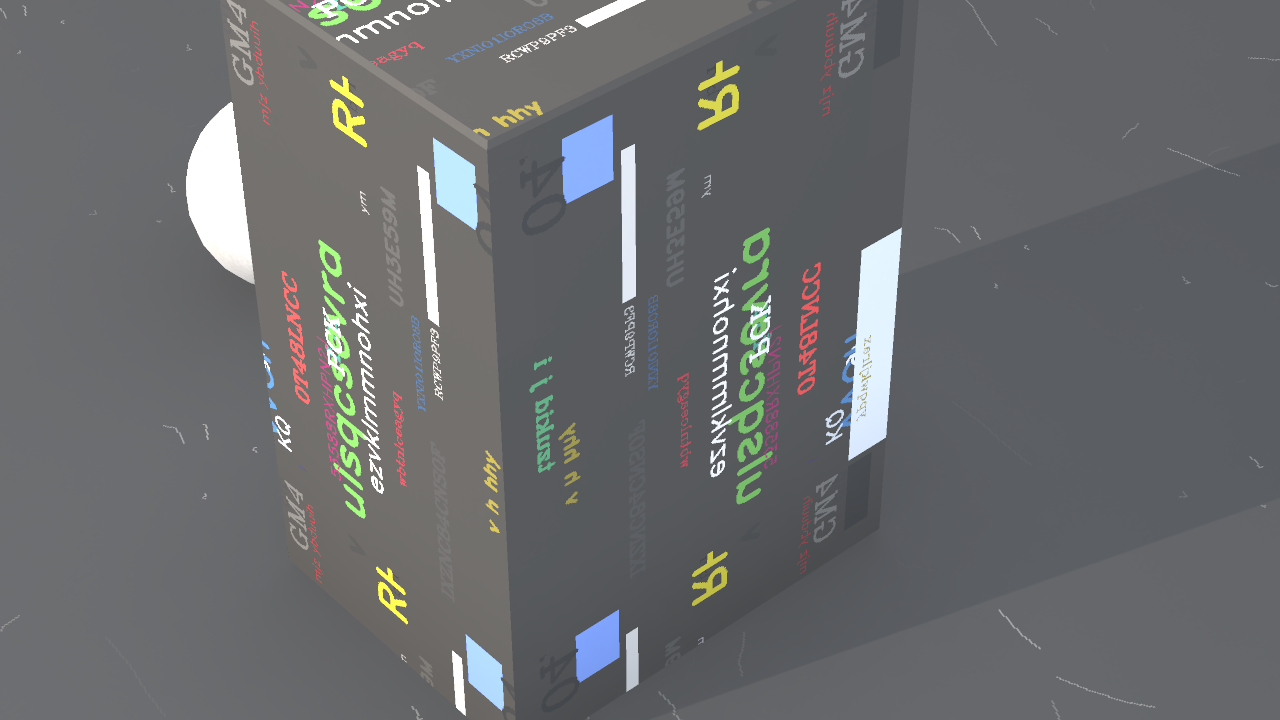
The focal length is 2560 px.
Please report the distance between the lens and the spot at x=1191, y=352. 48.9 centimeters
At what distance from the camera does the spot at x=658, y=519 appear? 40.2 centimeters
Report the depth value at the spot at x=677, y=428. 39.3 centimeters
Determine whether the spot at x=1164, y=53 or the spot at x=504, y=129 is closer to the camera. The spot at x=504, y=129
